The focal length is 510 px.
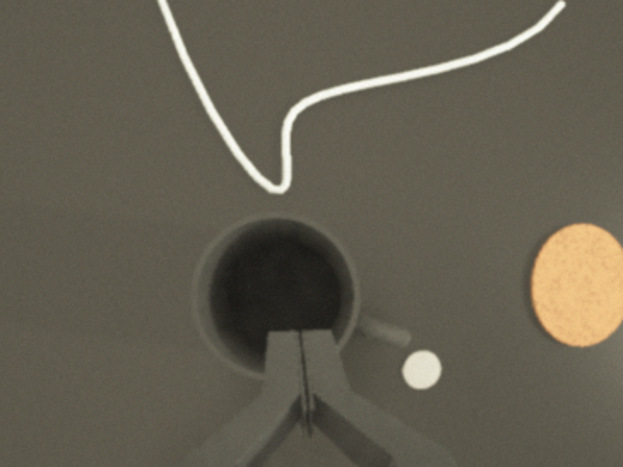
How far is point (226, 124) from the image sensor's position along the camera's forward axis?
358mm

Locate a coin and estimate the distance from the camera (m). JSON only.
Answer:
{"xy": [421, 370], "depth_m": 0.335}

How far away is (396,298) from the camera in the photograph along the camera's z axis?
343mm

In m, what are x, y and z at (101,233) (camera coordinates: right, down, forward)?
(-0.150, 0.001, 0.347)

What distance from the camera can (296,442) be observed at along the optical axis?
0.330m

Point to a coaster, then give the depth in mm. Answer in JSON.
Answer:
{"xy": [581, 284], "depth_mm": 341}

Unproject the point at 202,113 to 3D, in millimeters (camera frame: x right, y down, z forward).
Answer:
(-78, -87, 359)

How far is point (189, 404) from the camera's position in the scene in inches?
13.09

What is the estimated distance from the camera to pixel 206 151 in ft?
1.166

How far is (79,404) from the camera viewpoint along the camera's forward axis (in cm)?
33.1

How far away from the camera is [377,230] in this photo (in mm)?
349

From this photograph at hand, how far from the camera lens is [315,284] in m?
0.340
